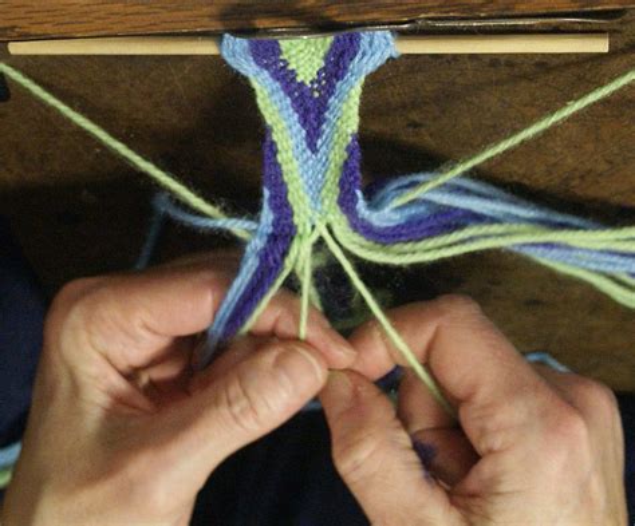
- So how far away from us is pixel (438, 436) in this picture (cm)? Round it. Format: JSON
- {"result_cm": 45}
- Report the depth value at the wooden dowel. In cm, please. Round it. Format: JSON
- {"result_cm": 42}
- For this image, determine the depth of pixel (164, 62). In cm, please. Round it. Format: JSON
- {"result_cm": 45}
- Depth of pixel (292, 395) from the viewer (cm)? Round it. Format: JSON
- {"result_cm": 41}
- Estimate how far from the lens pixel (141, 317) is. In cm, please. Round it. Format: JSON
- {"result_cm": 44}
